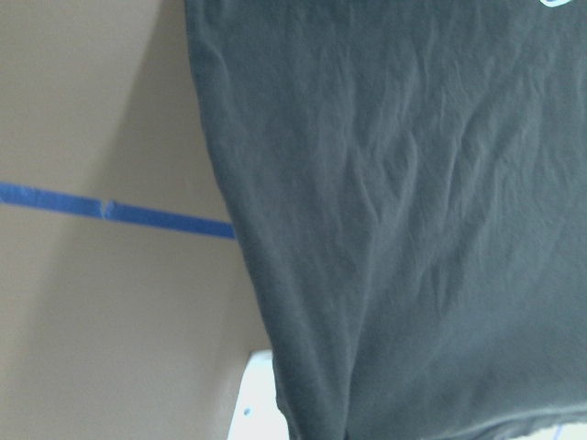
| sensor-to-spot at column 182, row 118 distance | 23.0 cm. |
| real distance the spot at column 9, row 145 to the spot at column 429, row 276 | 26.5 cm. |
| sensor-to-spot at column 163, row 385 distance | 27.2 cm. |
| the spot at column 460, row 110 distance from lens | 31.1 cm. |
